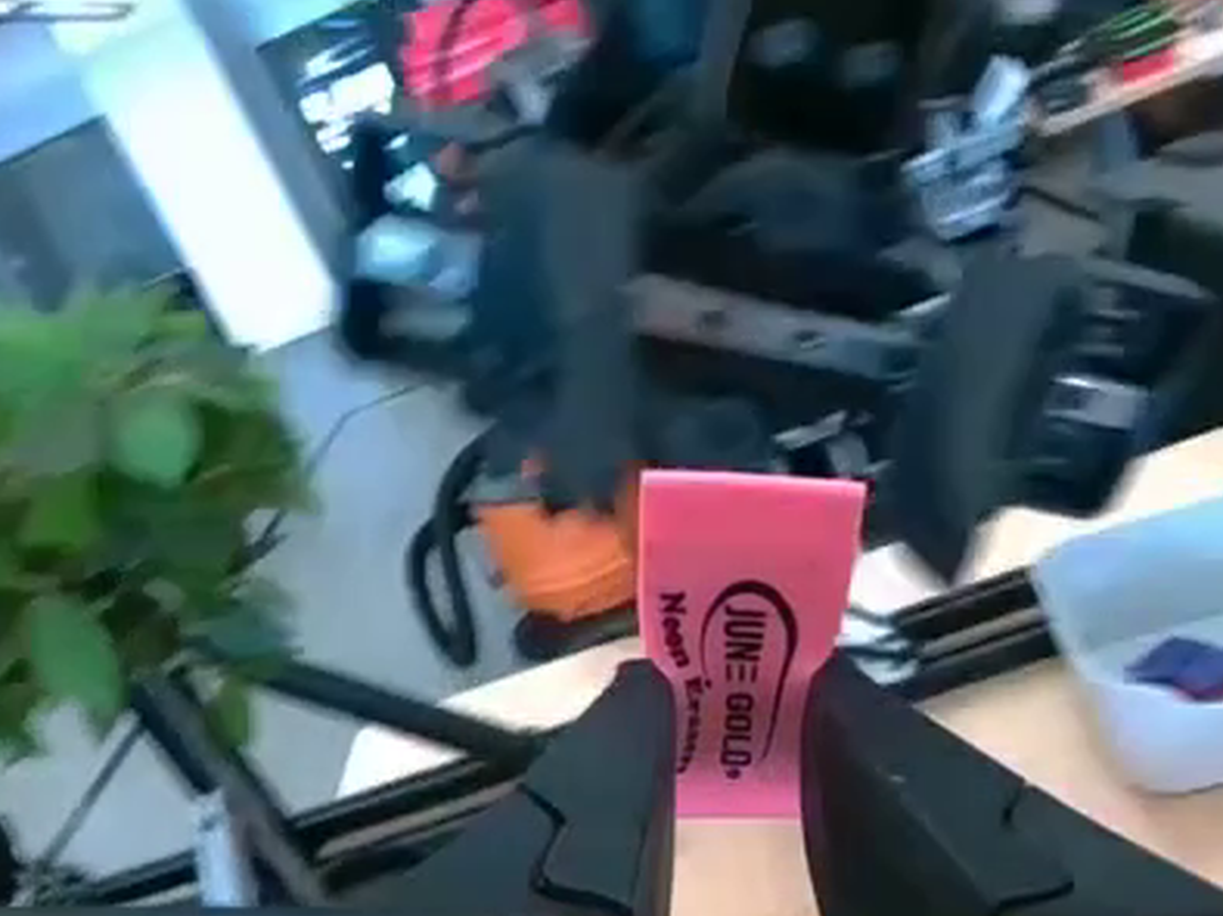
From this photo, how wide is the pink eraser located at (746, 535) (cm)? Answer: 1.8cm.
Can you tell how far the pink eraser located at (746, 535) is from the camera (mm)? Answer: 92mm.
